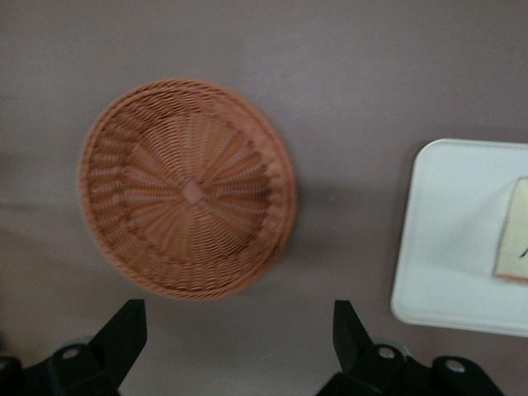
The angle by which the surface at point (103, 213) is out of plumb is 35°.
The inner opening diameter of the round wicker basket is 11 inches.
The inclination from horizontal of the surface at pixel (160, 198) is 2°.
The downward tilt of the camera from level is 77°.
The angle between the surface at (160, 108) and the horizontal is 60°.
